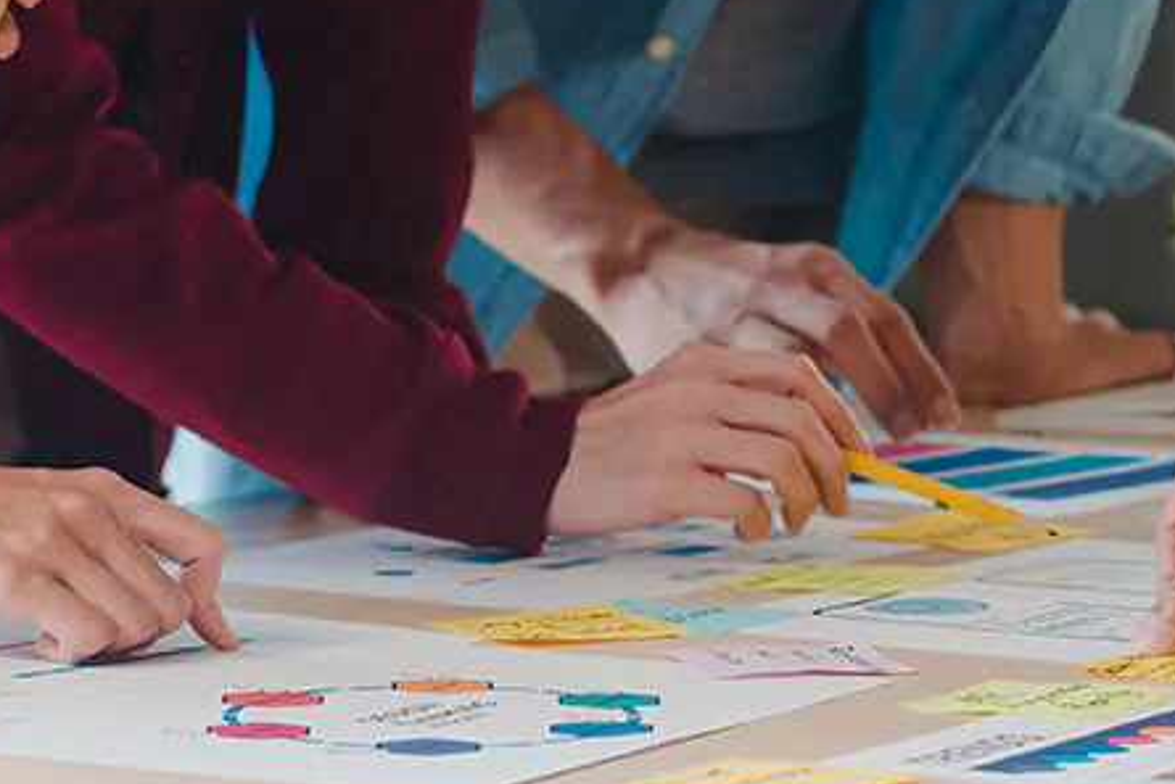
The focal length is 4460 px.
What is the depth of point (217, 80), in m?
1.90
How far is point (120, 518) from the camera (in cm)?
153.0
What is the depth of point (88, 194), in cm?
165.2
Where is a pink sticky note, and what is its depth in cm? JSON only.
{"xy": [788, 661], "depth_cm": 146.2}
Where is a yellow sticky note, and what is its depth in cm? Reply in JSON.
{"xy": [774, 782], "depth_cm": 127.8}
